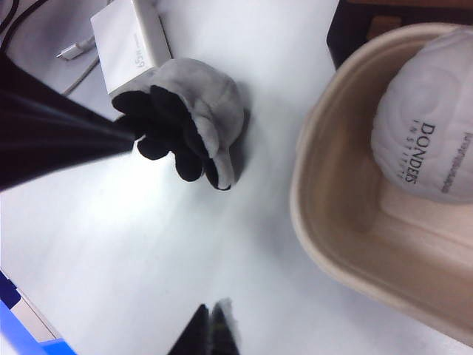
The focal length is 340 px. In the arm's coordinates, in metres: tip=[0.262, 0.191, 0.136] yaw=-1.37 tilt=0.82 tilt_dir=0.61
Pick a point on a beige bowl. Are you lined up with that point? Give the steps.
Beige bowl: at (400, 247)
Spot straight below the gripper: (303, 274)
Gap right in the image: about 0.052 m
Gap up in the image: about 0.018 m
Image right, in the arm's axes = (cos(yaw), sin(yaw)) = (cos(-1.37), sin(-1.37)) = (0.199, -0.980)
Image up, in the arm's axes = (-sin(yaw), cos(yaw)) = (0.980, 0.199)
Move = gap right * image right + gap up * image up = 0.052 * (0.199, -0.980) + 0.018 * (0.980, 0.199) = (0.028, -0.047) m
Target = tip + move = (0.262, 0.191) + (0.028, -0.047) = (0.290, 0.144) m
Distance to move = sqrt(0.028^2 + (-0.047)^2) = 0.055 m
Lined up (within 0.02 m)? 0.055 >= 0.02, so no
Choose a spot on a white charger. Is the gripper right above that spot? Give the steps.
White charger: at (130, 38)
Spot straight below the gripper: (303, 274)
Gap right in the image: about -0.110 m
Gap up in the image: about 0.154 m
Image right, in the arm's axes = (cos(yaw), sin(yaw)) = (cos(-1.37), sin(-1.37)) = (0.199, -0.980)
Image up, in the arm's axes = (-sin(yaw), cos(yaw)) = (0.980, 0.199)
Move = gap right * image right + gap up * image up = -0.110 * (0.199, -0.980) + 0.154 * (0.980, 0.199) = (0.129, 0.138) m
Target = tip + move = (0.262, 0.191) + (0.129, 0.138) = (0.391, 0.329) m
Distance to move = sqrt(0.129^2 + 0.138^2) = 0.189 m
Lined up (within 0.02 m)? 0.189 >= 0.02, so no
